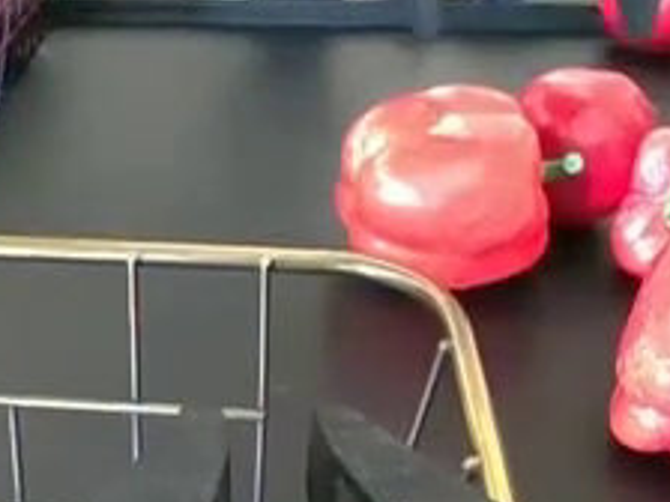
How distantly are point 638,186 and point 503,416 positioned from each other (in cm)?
12.4

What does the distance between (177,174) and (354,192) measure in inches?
4.62

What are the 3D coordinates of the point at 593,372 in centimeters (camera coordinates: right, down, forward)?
(9.0, 4.4, 36.4)

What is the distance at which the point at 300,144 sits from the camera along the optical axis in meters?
0.518

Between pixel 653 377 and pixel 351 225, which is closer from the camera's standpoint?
pixel 653 377

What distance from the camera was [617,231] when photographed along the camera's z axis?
0.420m

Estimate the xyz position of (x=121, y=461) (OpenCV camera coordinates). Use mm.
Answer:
(-68, 67, 301)

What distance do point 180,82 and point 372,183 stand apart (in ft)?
0.809

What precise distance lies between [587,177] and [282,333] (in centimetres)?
14.6

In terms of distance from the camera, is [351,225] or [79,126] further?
[79,126]

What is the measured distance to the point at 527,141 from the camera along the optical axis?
1.301ft

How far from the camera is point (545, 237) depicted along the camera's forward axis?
411mm

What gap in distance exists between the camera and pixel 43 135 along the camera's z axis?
51.2 cm

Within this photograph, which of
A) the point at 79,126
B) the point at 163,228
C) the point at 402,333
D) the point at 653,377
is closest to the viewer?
the point at 653,377

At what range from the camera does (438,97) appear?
0.407 meters

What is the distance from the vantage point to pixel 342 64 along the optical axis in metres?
0.640

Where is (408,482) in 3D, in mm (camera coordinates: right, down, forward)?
(6, 20, 85)

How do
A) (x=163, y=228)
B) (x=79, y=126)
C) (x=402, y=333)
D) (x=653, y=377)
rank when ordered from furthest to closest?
(x=79, y=126), (x=163, y=228), (x=402, y=333), (x=653, y=377)

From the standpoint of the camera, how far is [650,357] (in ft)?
1.036

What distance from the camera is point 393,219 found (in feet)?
1.268

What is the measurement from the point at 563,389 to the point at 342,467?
0.898ft

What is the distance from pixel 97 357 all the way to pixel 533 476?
0.155m
